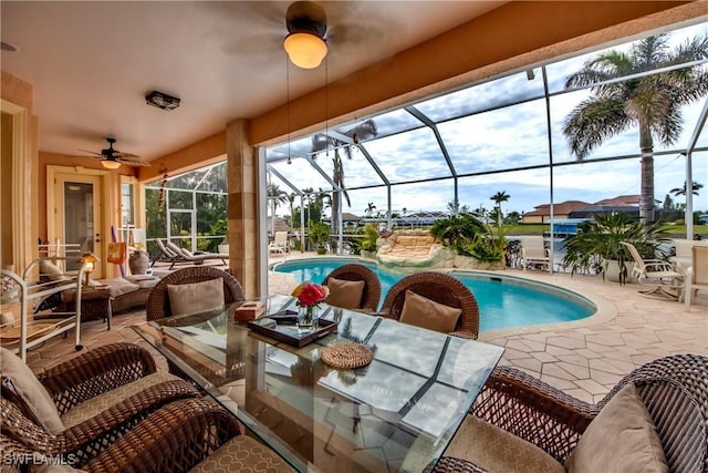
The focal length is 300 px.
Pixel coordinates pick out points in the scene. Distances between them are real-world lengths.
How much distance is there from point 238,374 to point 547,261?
26.0 feet

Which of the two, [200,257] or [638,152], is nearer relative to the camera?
[638,152]

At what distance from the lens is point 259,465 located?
1065 millimetres

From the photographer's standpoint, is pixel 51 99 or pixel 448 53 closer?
pixel 448 53

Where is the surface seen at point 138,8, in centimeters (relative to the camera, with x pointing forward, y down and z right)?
(197, -149, -141)

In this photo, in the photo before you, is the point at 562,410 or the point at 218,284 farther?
the point at 218,284

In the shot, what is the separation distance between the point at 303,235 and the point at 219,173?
384 centimetres

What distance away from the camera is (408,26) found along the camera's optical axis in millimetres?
2209

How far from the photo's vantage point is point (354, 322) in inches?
81.1

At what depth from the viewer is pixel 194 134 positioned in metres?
4.92

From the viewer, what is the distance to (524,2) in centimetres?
196

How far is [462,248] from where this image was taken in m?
8.35

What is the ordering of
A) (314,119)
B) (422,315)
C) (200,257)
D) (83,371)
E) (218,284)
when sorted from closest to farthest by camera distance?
(83,371) < (422,315) < (218,284) < (314,119) < (200,257)

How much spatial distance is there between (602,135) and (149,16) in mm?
8078

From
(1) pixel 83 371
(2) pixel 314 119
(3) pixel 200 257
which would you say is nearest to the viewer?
(1) pixel 83 371

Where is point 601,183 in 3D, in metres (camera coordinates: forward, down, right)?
(6.98, -1.23, 5.74)

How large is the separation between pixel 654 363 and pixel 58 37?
404 centimetres

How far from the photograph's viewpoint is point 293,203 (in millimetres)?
12383

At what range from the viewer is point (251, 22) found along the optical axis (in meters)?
2.13

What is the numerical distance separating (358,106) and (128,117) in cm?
339

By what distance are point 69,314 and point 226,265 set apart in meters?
6.45

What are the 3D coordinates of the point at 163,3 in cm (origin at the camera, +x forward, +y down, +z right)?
(194, -150, -123)

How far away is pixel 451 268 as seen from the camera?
27.0 feet
